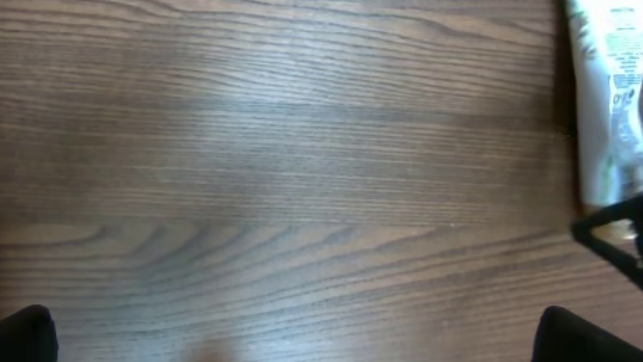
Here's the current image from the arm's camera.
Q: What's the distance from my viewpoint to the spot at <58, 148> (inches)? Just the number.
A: 11.5
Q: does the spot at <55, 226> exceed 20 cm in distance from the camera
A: Yes.
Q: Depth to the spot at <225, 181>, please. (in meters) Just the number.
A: 0.324
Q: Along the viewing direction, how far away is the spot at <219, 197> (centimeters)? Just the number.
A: 32.5
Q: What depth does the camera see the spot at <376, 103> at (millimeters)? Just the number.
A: 342
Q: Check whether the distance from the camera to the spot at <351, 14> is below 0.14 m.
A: No.
